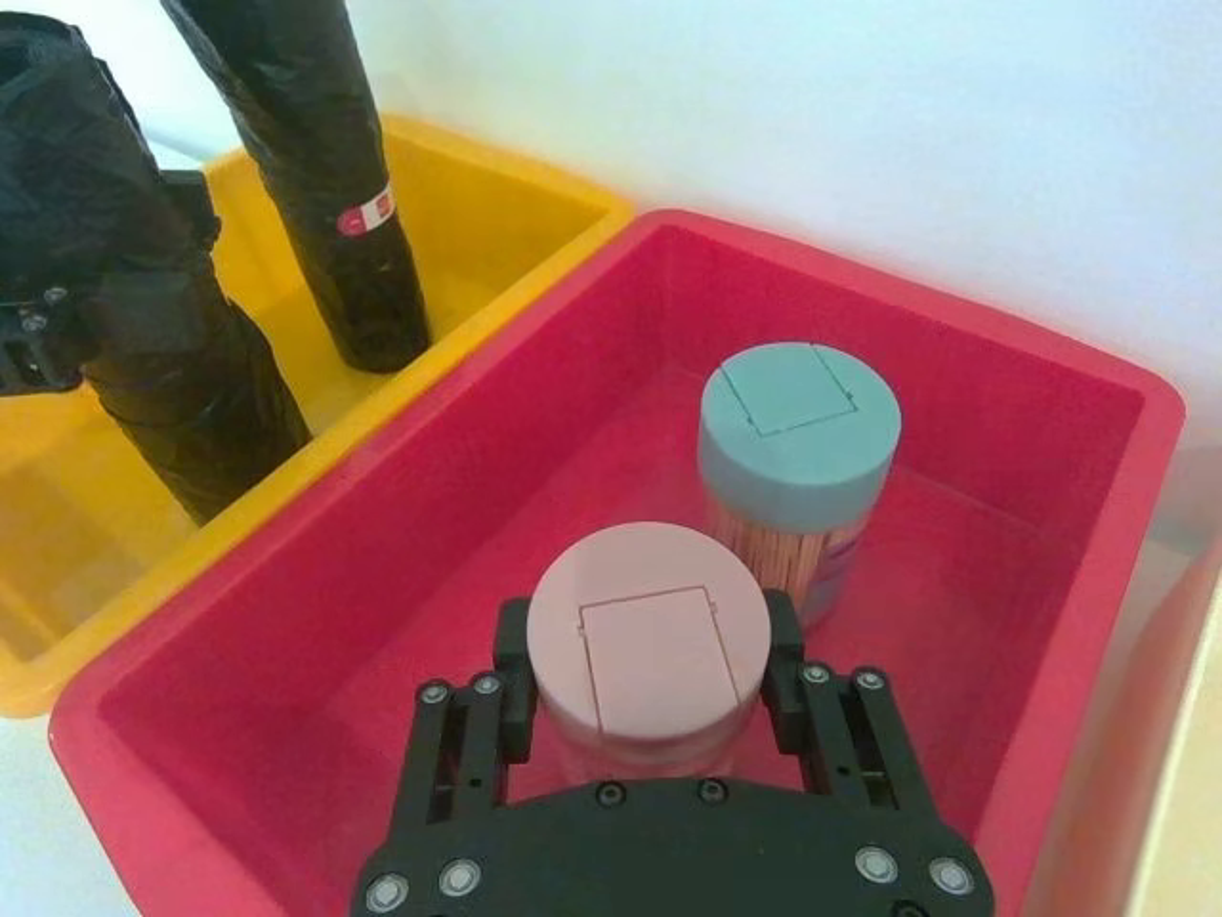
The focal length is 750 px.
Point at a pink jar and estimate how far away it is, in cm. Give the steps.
Position in the image: (642, 648)
Opposite edges: (528, 658), (769, 625)
Size in pixels = √((769 − 528)² + (658 − 625)²) = 243 px
Physical size ≈ 4.6 cm
Depth = focal length × physical size ÷ size in pixels = 750 × 4.6 ÷ 243 = 14.2 cm
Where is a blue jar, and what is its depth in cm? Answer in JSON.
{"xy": [799, 449], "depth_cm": 17.9}
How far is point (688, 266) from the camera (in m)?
0.270
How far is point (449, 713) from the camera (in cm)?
13.3
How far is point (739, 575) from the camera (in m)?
0.148
